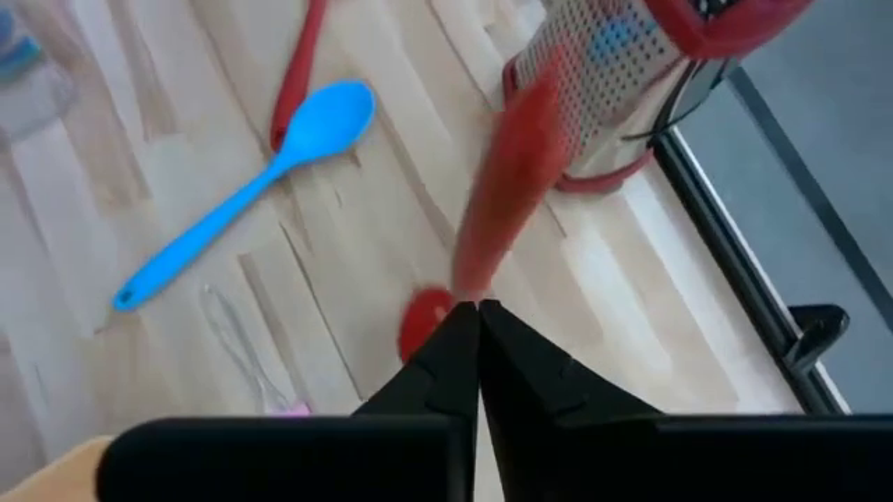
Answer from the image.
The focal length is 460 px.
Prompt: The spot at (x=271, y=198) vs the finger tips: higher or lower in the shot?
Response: higher

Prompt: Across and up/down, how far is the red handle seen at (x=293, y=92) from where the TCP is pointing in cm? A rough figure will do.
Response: 15 centimetres left / 5 centimetres up

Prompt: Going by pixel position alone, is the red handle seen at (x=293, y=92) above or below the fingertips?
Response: above

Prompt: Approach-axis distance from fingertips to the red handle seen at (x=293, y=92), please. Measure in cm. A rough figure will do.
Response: ~34 centimetres

